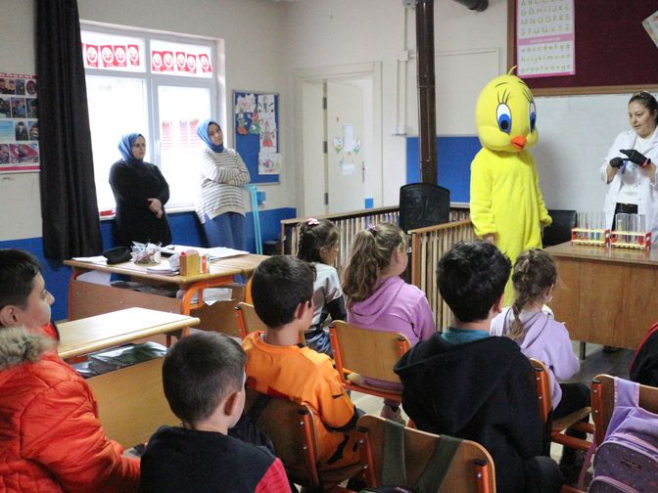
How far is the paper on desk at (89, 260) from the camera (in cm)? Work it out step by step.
Edge pixels: (72, 258), (107, 264)
Physical size ≈ 20.8 cm
Size in the image = √((107 - 72)² + (264 - 258)²) = 36 px
Focal length ≈ 680 px
Distance from the camera = focal length × physical size / size in the image = 680 × 20.8 / 36 = 392.9 cm
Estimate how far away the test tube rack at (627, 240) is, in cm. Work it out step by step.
Edge pixels: (609, 240), (651, 241)
Physical size ≈ 22.8 cm
Size in the image = √((651 - 609)² + (241 - 240)²) = 42 px
Distance from the camera = focal length × physical size / size in the image = 680 × 22.8 / 42 = 369.1 cm
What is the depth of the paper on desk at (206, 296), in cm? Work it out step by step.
Edge pixels: (175, 297), (232, 293)
Physical size ≈ 33.1 cm
Size in the image = √((232 - 175)² + (297 - 293)²) = 57 px
Distance from the camera = focal length × physical size / size in the image = 680 × 33.1 / 57 = 394.9 cm
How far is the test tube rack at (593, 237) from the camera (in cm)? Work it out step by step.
Edge pixels: (571, 236), (609, 238)
Physical size ≈ 21.8 cm
Size in the image = √((609 - 571)² + (238 - 236)²) = 38 px
Distance from the camera = focal length × physical size / size in the image = 680 × 21.8 / 38 = 390.1 cm
